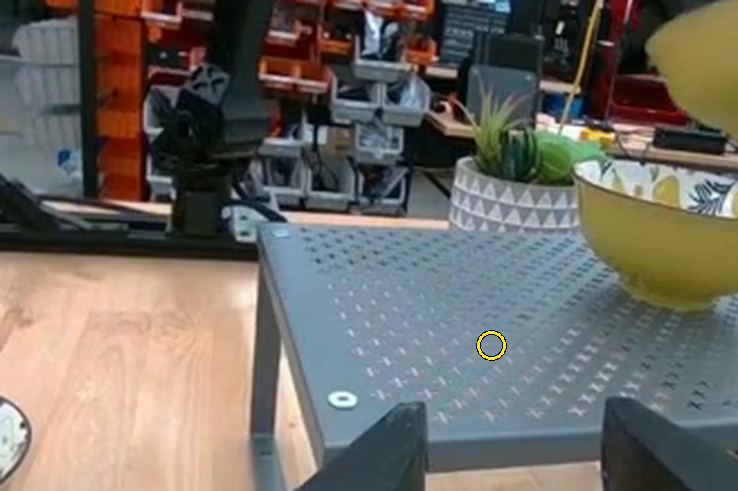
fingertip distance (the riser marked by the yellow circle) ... 17.4 centimeters
